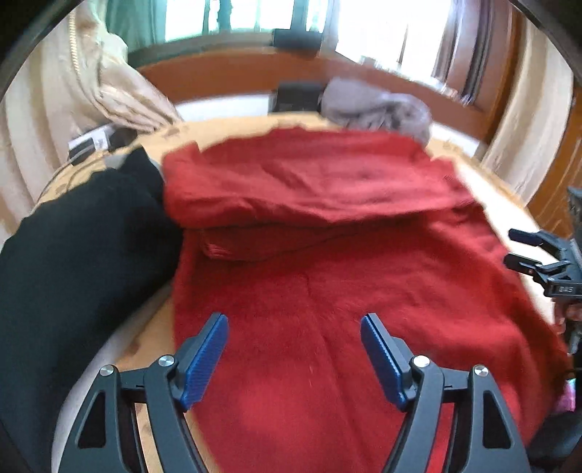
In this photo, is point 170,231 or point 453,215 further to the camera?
point 453,215

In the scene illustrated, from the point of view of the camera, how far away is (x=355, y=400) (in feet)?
0.38

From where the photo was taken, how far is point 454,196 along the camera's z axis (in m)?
0.26

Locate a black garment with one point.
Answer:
(80, 233)

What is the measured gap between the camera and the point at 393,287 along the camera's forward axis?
16.9 centimetres

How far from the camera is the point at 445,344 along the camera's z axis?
0.13 m

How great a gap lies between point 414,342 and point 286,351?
9.2 centimetres

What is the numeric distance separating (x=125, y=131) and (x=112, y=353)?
1.427 ft

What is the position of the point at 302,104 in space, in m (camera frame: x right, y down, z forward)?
(0.021, -0.338, 0.421)

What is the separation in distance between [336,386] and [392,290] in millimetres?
88

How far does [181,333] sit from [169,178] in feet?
0.41

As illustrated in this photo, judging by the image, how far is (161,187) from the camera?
16.5 cm

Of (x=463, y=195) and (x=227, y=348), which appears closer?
(x=227, y=348)

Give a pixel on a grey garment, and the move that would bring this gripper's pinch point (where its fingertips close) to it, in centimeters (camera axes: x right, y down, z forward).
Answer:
[378, 106], offset (18.2, -34.9, 24.2)

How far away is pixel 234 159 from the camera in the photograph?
0.26 metres

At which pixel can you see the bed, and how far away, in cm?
(473, 175), 40.8 cm

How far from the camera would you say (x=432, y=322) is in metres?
0.15

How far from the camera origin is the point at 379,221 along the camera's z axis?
0.20 meters

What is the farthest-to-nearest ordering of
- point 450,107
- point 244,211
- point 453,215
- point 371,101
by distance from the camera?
point 450,107, point 371,101, point 453,215, point 244,211

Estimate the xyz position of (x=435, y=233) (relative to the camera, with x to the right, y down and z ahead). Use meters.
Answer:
(0.147, -0.022, 0.197)

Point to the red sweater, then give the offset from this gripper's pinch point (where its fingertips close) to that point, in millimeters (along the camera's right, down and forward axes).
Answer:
(327, 277), offset (27, -18, 40)
